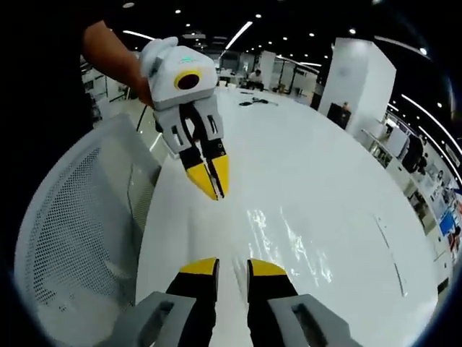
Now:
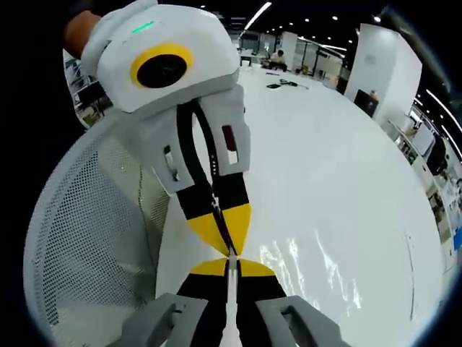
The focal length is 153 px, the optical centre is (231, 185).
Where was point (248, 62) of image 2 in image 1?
[225, 82]
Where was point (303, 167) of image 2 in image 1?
[264, 165]
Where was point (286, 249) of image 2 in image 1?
[249, 221]
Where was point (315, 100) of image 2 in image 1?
[284, 114]
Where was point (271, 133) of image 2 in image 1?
[239, 141]
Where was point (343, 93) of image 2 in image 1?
[316, 109]
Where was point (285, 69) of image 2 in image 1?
[262, 88]
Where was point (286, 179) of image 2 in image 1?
[248, 173]
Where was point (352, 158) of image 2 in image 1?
[312, 159]
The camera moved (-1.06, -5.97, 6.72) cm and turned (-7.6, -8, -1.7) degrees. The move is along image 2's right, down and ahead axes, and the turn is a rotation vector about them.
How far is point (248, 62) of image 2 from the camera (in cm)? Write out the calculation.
Match in image 1: (225, 82)
Lens distortion: too large to triangulate
Depth ≈ 95.2 cm
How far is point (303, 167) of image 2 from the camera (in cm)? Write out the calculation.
Match in image 1: (264, 165)
Lens distortion: too large to triangulate
Depth ≈ 28.9 cm
